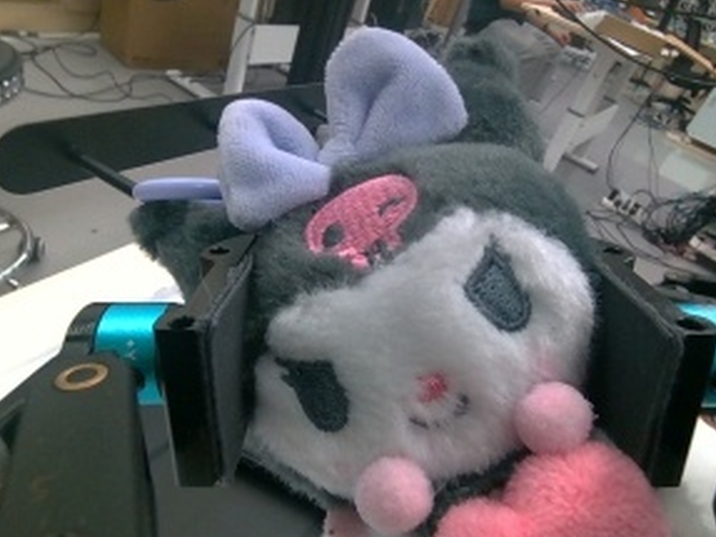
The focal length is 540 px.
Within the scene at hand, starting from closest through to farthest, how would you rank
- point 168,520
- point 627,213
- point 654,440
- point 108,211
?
point 654,440 → point 168,520 → point 108,211 → point 627,213

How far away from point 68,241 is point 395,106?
1.48 meters

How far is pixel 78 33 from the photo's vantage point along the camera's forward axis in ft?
7.79

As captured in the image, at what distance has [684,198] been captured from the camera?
118.26 inches

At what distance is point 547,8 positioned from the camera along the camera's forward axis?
10.346 feet

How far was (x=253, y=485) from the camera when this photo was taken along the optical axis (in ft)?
1.01

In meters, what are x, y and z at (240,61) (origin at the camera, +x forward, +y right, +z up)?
(2.063, -0.446, 0.789)

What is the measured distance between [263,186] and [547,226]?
0.163 ft

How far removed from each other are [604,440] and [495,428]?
0.055 feet

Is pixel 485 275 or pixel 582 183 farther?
pixel 582 183

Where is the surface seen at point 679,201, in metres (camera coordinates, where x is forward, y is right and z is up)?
(3.021, 1.813, 0.379)

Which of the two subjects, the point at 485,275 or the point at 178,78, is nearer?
the point at 485,275

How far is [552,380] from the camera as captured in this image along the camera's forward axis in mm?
82

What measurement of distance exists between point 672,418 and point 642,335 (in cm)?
1.2

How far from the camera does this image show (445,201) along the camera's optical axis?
88mm

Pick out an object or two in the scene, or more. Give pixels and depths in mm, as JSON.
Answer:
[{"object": "plush toy", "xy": [420, 345], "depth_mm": 81}]

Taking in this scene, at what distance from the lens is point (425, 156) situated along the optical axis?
0.312 ft

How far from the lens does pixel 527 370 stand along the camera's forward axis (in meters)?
0.08
